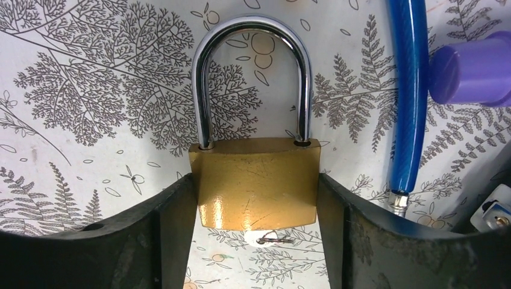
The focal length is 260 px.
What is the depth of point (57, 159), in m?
0.15
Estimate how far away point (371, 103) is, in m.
0.13
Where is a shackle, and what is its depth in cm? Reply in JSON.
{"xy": [247, 23], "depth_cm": 11.0}
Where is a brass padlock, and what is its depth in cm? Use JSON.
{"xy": [254, 174], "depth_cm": 13.0}
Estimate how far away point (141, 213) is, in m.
0.09
